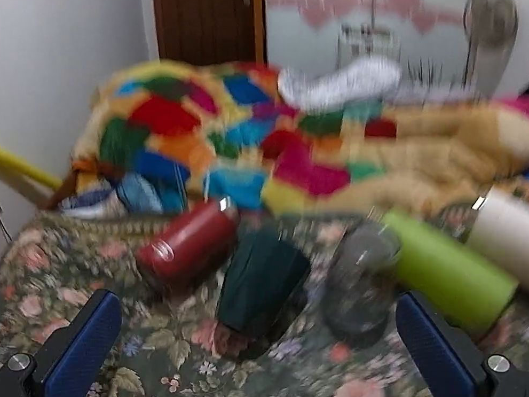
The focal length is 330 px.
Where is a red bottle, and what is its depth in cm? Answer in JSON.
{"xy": [199, 239], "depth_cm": 33.5}
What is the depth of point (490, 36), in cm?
129.6
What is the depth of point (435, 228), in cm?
38.4
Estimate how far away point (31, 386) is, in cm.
6.0
